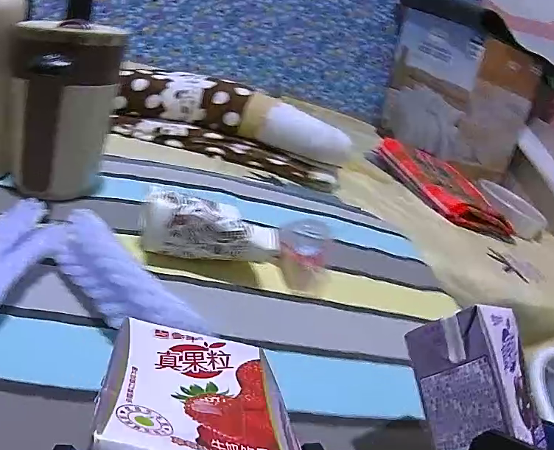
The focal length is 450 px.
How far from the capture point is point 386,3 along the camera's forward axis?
1.444 m

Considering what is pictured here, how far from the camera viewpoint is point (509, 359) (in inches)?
6.43

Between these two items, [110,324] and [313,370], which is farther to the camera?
[313,370]

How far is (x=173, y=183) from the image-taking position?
0.414 m

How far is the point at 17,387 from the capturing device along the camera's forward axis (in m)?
0.162

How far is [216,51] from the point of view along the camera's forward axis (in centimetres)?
138.3

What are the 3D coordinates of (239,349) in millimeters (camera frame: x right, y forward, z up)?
(-12, 144, -41)

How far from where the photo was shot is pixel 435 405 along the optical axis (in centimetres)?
16.4

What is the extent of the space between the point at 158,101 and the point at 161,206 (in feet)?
1.723

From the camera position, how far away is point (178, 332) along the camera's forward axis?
0.467 ft

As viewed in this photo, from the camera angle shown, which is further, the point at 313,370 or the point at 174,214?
the point at 174,214

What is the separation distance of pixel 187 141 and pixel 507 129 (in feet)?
3.504

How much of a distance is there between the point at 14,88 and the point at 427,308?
36.7 centimetres

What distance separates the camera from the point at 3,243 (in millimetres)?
199

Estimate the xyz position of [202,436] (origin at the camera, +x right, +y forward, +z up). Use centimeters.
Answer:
(-1.6, 9.6, -4.9)

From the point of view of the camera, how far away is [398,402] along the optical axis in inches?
9.57

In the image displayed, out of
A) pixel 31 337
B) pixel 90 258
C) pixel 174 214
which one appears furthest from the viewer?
pixel 174 214

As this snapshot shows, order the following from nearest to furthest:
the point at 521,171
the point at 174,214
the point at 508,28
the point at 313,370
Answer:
the point at 313,370 → the point at 174,214 → the point at 508,28 → the point at 521,171

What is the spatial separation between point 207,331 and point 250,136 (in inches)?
23.95

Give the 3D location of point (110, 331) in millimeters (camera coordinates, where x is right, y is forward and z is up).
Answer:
(-84, 215, -53)

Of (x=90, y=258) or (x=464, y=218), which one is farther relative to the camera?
(x=464, y=218)

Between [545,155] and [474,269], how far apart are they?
841 mm

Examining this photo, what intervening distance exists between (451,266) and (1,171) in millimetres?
641
